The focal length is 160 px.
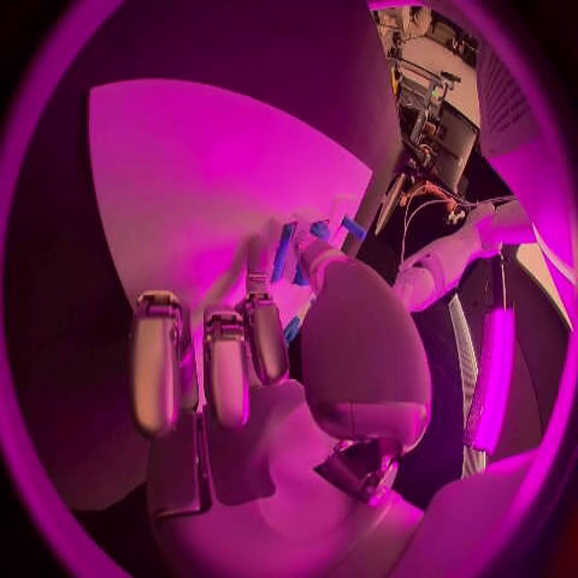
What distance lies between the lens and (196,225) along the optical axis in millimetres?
83

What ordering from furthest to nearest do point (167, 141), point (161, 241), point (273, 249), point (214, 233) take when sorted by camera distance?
point (273, 249) → point (214, 233) → point (161, 241) → point (167, 141)

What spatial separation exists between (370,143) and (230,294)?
27.3cm

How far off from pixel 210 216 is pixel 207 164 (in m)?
0.025

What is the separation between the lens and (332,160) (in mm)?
151

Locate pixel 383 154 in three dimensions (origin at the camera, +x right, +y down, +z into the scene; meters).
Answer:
(0.223, -0.241, 0.281)

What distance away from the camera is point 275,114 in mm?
79

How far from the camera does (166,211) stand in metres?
0.065

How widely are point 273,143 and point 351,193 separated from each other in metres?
0.191

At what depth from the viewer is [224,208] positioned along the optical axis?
93mm

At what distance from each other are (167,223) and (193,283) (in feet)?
0.134

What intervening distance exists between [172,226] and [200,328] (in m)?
0.079

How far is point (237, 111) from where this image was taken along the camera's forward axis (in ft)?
0.210

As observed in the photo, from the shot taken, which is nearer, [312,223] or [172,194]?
[172,194]

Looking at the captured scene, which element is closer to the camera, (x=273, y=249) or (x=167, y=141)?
(x=167, y=141)

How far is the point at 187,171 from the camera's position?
0.063 m

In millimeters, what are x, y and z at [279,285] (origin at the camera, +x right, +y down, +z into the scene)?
(-7, -1, 206)

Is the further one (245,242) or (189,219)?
(245,242)

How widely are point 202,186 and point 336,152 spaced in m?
0.144

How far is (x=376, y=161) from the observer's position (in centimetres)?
26.7

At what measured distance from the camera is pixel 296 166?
0.390 ft

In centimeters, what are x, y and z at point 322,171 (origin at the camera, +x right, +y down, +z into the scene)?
(3.8, -9.5, 14.7)

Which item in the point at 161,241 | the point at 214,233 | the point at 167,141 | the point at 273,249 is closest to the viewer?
the point at 167,141
